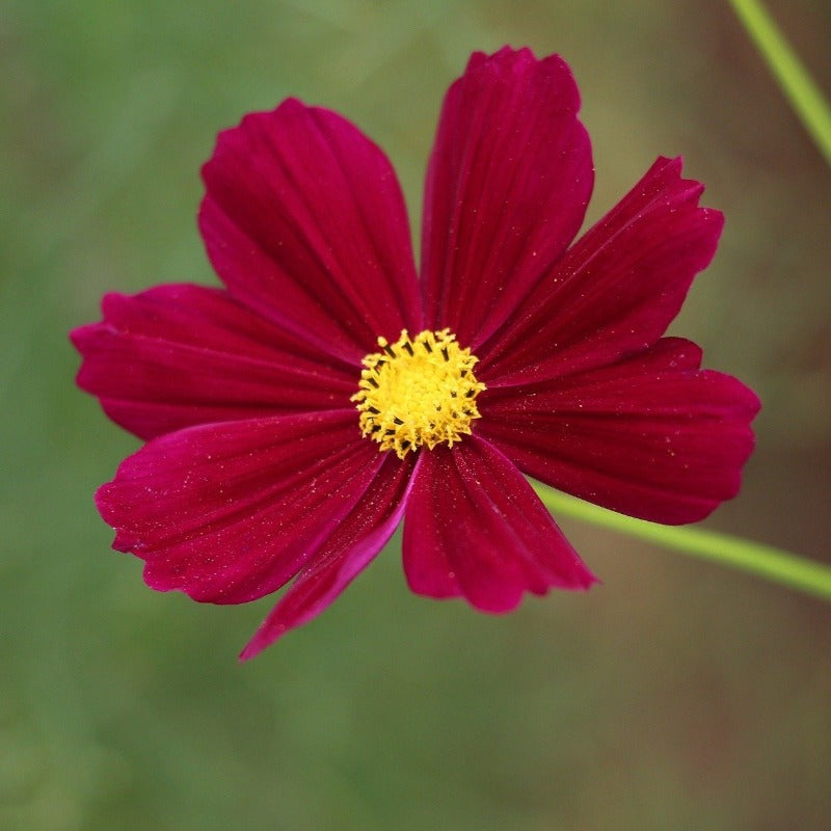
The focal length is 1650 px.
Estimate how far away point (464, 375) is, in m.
0.170
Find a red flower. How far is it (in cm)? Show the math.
Location: (416, 359)
Opposite edges: (99, 494), (712, 256)
Size in pixels = √((712 - 99)² + (494 - 256)²) = 658 px
Physical size ≈ 6.6 cm
Depth = focal length × physical size / size in pixels = 1650 × 6.6 / 658 = 16.6 cm
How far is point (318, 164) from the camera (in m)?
0.169
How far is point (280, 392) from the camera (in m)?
0.173
